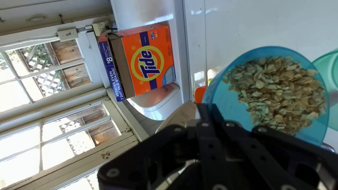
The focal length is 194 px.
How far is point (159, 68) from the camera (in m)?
0.74
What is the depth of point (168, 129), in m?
0.12
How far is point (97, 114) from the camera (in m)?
1.44
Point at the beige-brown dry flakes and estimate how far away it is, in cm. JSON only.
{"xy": [280, 95], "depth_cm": 17.7}
